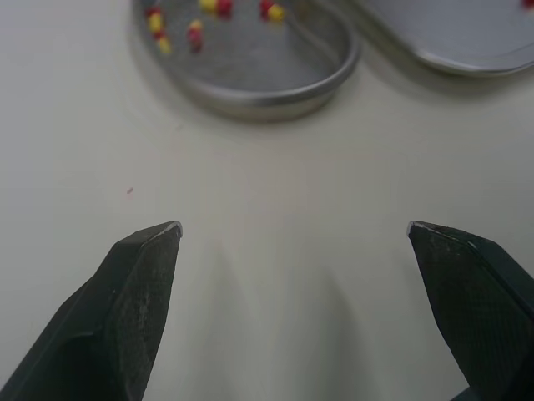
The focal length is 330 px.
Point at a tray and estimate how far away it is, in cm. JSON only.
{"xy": [260, 70], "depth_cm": 19.5}
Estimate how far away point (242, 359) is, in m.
0.12
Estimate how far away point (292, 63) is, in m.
0.20
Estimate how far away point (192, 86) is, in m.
0.17
